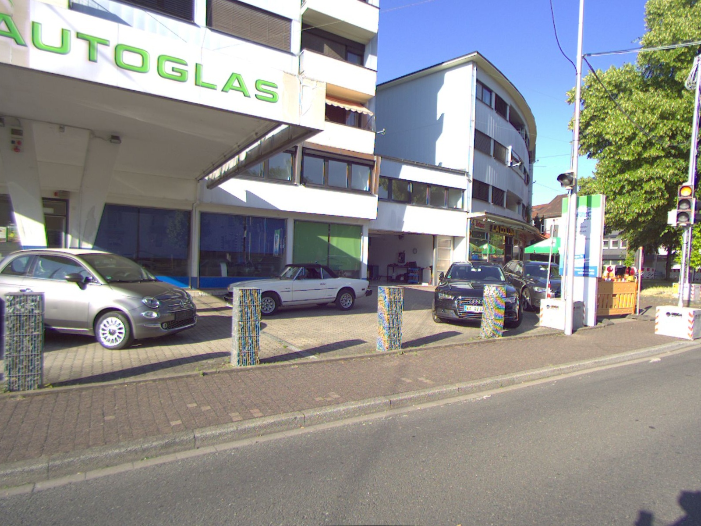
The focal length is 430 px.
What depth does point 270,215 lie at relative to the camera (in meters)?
17.8

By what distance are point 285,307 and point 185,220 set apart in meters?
6.66

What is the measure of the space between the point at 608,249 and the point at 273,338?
6740 centimetres

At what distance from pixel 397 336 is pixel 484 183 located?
1999 cm

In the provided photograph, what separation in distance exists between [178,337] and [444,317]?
5774mm

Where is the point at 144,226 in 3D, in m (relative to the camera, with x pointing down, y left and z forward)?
(-1.23, 7.20, 15.63)

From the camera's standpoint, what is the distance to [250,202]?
16.7 meters

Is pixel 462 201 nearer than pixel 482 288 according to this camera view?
No

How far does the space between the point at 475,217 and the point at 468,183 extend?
1927mm

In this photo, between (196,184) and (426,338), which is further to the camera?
(196,184)

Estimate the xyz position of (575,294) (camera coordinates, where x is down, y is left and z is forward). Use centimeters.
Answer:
(74, -554, 1031)

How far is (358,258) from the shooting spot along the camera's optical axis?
19732mm

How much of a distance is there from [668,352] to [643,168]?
12.4 metres

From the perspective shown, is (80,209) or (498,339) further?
(80,209)

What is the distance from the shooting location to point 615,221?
2127 centimetres

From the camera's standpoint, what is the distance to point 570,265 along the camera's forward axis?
1038 cm

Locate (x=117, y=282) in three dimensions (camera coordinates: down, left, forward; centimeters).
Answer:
(29, 371, 712)

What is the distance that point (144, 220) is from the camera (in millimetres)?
15605

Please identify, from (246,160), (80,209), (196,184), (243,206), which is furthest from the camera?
(243,206)

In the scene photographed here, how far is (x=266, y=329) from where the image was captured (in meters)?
8.53

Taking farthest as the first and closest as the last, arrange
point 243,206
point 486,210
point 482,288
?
point 486,210
point 243,206
point 482,288

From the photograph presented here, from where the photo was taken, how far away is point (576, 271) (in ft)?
33.6

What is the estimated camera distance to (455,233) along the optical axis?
2333 centimetres
